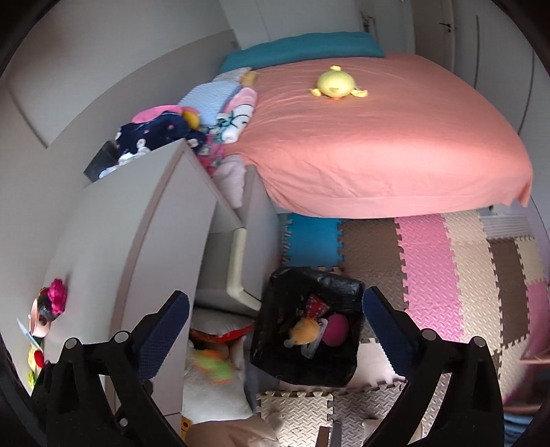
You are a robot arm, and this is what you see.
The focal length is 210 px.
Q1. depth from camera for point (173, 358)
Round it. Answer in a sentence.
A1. From the viewpoint of this photo, point (173, 358) is 11 inches away.

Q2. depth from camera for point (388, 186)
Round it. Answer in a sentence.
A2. From the viewpoint of this photo, point (388, 186) is 29 inches away.

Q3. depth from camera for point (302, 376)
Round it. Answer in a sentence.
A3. From the viewpoint of this photo, point (302, 376) is 21 inches away.

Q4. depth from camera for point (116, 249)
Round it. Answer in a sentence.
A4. From the viewpoint of this photo, point (116, 249) is 10 inches away.

